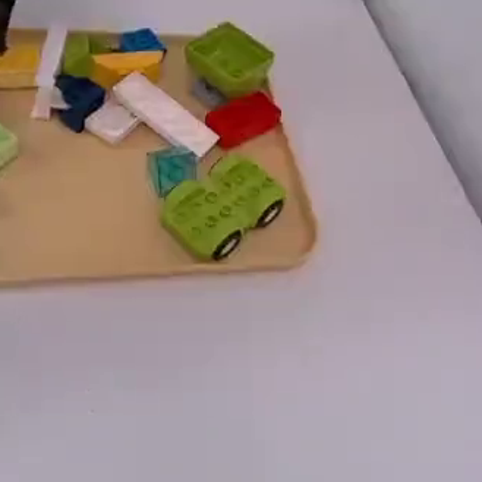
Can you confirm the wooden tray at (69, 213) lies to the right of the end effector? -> no
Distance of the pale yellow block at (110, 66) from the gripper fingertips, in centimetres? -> 44.2 cm
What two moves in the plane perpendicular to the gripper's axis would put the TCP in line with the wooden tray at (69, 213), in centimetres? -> left 12.5 cm and down 15.0 cm
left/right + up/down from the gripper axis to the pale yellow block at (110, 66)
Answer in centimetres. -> left 10.9 cm and down 7.0 cm
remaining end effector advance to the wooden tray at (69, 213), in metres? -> 0.305 m
